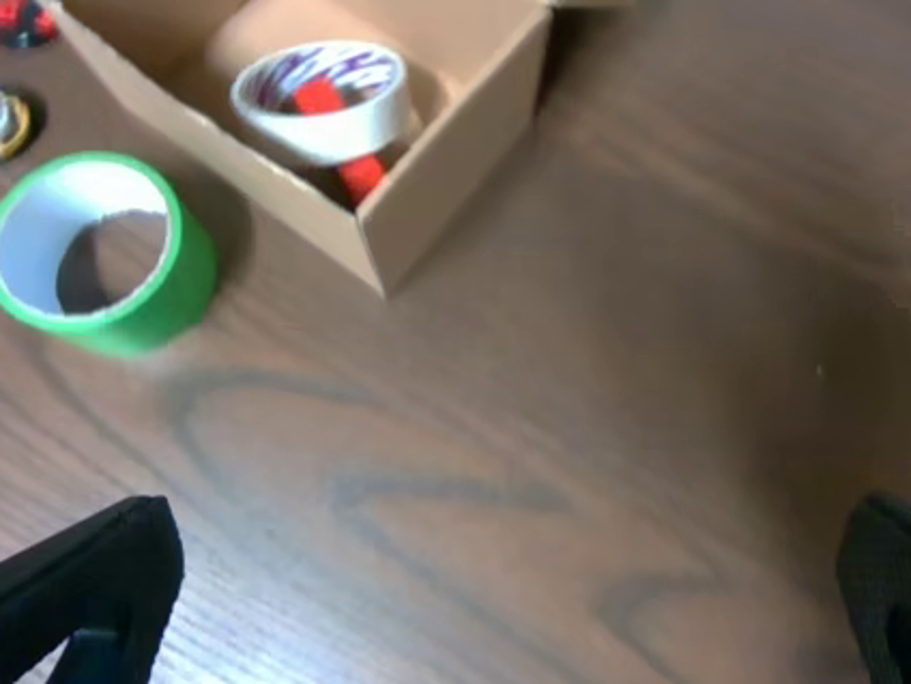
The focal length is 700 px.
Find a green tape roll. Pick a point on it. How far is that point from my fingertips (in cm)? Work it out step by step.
Where the fingertips would meet: pixel (503, 550), depth ≈ 9.5 cm
Green tape roll: pixel (93, 186), depth ≈ 34.6 cm
Forward = object depth − fingertip depth = 34.6 − 9.5 = 25.1 cm
Right of the fingertips ≈ -20.5 cm
Down from the fingertips ≈ -8.9 cm
Distance = √(forward² + right² + down²) = √(25.1² + (-20.5)² + (-8.9)²) = 33.6 cm
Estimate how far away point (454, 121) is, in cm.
29.7
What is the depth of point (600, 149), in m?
0.403
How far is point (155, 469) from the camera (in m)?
0.334
